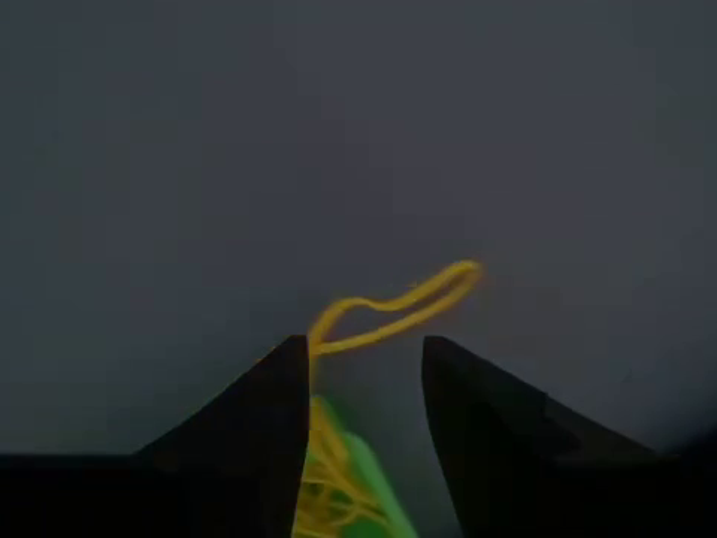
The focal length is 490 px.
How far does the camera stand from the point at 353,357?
184mm

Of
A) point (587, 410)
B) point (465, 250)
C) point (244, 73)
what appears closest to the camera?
point (244, 73)

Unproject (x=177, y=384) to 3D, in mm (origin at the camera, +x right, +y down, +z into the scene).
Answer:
(-69, 44, 180)

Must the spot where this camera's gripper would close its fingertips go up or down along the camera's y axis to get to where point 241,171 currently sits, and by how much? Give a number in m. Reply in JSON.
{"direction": "up", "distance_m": 0.053}

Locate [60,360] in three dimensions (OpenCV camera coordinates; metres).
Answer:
(-0.112, 0.034, 0.173)

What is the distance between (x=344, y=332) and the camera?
18.2 cm

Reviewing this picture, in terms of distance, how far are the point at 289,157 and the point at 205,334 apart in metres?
0.071

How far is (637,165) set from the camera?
17.8 centimetres

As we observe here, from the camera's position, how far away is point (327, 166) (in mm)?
167

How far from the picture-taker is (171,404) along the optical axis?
18.2 cm

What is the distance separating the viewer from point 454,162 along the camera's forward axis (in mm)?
171

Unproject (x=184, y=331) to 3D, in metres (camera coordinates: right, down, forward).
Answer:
(-0.064, 0.023, 0.175)

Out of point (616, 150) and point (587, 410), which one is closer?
point (616, 150)

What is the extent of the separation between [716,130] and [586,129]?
0.154 ft

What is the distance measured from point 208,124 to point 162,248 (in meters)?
0.046

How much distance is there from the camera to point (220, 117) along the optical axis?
15.9 cm

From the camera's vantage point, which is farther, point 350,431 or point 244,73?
point 350,431

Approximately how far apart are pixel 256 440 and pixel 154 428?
0.476 ft

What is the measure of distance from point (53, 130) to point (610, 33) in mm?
188

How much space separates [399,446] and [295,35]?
0.156 meters

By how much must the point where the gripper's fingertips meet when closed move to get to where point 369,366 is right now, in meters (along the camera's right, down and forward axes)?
(0.001, 0.018, 0.077)

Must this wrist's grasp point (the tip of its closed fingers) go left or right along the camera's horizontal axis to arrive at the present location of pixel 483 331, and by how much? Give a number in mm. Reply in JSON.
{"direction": "right", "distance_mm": 44}

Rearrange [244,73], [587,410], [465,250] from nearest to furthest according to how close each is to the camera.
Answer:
[244,73]
[465,250]
[587,410]

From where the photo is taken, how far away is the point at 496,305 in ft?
0.609

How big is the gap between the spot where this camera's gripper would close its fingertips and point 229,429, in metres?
0.051

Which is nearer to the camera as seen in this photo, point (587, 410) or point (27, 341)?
point (27, 341)

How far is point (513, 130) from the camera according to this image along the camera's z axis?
0.171 metres
